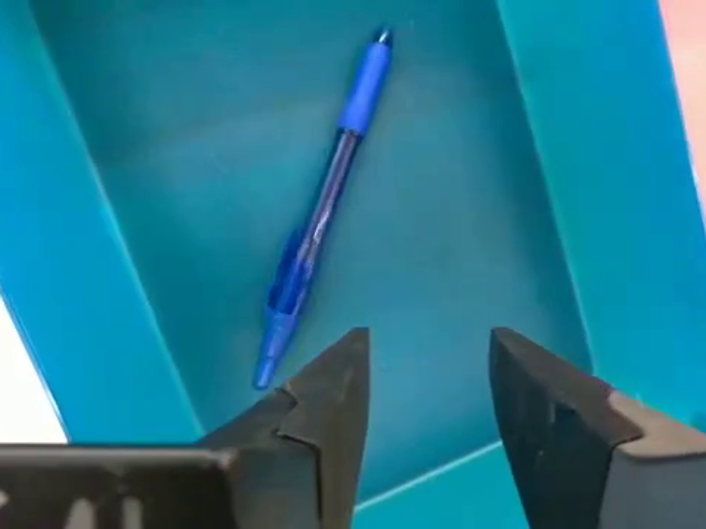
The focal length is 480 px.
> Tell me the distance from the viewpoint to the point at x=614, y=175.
0.166 m.
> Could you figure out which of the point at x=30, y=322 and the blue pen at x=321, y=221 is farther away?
The blue pen at x=321, y=221.
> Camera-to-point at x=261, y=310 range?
0.186 m.
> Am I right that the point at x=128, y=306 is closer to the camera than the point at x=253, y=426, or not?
No.
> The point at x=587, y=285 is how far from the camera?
0.199 m.
